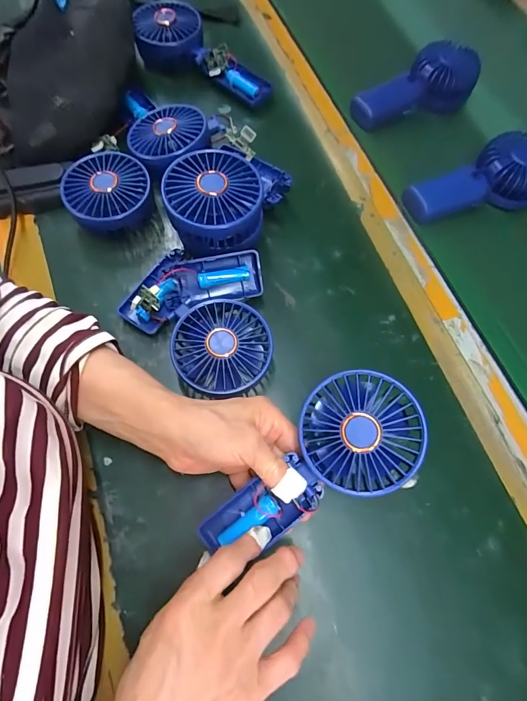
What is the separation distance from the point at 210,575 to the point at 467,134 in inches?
25.96

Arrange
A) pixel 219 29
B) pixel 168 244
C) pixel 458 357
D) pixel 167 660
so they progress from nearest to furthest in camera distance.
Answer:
pixel 167 660 → pixel 458 357 → pixel 168 244 → pixel 219 29

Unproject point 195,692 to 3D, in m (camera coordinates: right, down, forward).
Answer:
(-0.038, 0.191, 0.206)

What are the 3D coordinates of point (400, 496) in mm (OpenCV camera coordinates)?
(119, 127, 322)

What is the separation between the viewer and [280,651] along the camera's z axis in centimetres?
22.1

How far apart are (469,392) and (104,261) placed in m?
0.40

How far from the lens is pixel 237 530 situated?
0.27 meters

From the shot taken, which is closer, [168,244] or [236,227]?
[236,227]

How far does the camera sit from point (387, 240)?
0.41 meters

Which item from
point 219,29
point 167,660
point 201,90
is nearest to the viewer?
point 167,660

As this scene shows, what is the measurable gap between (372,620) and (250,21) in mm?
741

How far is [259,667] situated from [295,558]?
63 mm

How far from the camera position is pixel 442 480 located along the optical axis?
329mm

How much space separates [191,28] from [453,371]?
1.740ft

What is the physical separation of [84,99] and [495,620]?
63.5 cm

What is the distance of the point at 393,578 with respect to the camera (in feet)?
0.98

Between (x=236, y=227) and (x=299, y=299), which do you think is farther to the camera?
(x=299, y=299)

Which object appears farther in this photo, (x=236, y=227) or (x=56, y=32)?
(x=56, y=32)

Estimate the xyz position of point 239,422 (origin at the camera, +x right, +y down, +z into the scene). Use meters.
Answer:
(-0.017, 0.049, 0.256)

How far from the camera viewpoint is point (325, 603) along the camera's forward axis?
0.955 feet

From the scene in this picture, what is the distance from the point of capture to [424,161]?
592 mm

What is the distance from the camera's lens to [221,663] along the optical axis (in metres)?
0.21

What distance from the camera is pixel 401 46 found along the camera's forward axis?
851 mm
